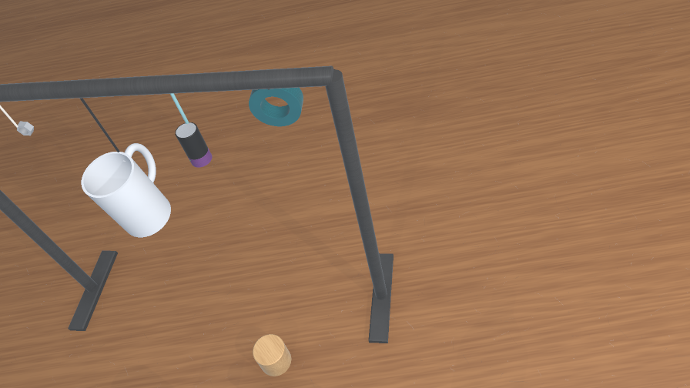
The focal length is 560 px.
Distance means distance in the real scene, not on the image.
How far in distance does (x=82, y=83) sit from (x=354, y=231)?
547 mm

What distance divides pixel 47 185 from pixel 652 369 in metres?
1.202

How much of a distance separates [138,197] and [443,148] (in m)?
0.624

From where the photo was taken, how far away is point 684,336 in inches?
31.87

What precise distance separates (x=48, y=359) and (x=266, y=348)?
40.2cm

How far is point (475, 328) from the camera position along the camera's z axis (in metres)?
0.866

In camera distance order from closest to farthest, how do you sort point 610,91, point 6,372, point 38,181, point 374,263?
point 374,263, point 6,372, point 610,91, point 38,181

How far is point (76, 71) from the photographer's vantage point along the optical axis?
1473mm

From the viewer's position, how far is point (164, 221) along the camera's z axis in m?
0.741

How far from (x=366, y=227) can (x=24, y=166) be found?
0.930 m

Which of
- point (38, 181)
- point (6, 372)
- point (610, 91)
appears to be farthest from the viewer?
point (38, 181)

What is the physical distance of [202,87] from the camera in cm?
57.5

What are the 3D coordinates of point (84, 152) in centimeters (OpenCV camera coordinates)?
(-59.4, -9.4, 126.6)

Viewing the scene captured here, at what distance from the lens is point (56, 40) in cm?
158.5

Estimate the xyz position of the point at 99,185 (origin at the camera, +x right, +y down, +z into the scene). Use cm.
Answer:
(-31.2, -1.1, 70.6)

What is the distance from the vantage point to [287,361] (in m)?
0.862

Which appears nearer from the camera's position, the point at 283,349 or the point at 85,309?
the point at 283,349

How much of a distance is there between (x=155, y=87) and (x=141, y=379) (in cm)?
53.7

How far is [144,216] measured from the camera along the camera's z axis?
708mm

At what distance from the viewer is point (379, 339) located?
86.7 cm

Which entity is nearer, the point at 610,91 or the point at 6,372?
the point at 6,372

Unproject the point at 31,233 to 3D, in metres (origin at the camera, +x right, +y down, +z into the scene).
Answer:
(-0.486, 0.062, 0.863)
